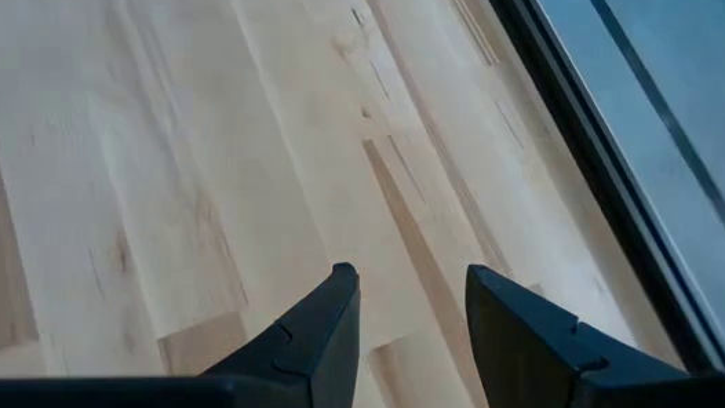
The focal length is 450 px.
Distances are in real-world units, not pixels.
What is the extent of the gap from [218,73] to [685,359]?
1.087 ft

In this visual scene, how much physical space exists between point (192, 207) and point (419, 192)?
127 mm

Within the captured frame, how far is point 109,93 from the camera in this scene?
0.796 feet

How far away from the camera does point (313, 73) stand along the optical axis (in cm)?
27.5

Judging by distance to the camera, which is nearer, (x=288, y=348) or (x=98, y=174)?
(x=288, y=348)

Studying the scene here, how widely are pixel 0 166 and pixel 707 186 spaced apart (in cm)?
191.5

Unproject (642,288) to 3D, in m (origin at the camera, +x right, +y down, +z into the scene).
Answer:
(0.181, 0.055, 0.279)

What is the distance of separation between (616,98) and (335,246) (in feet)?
5.409

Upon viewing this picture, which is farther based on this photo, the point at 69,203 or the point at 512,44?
the point at 512,44

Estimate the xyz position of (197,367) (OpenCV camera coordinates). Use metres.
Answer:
(-0.077, 0.077, 0.211)

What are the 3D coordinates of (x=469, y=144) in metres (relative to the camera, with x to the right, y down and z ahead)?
(0.069, -0.039, 0.285)

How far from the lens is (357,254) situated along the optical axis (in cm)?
24.5

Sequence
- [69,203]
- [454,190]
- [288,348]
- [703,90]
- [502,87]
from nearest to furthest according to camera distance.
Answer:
[288,348] < [69,203] < [454,190] < [502,87] < [703,90]

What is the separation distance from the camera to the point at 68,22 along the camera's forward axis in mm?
250

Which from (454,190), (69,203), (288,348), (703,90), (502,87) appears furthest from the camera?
(703,90)

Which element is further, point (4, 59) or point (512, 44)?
point (512, 44)

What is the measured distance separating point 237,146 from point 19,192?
0.104 metres

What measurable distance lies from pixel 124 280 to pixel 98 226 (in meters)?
0.030

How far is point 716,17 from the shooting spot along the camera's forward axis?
184.6 centimetres

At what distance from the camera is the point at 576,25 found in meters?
1.619

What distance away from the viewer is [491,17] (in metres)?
0.324

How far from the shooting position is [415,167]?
10.65 inches

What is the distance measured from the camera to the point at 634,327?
26.9 cm
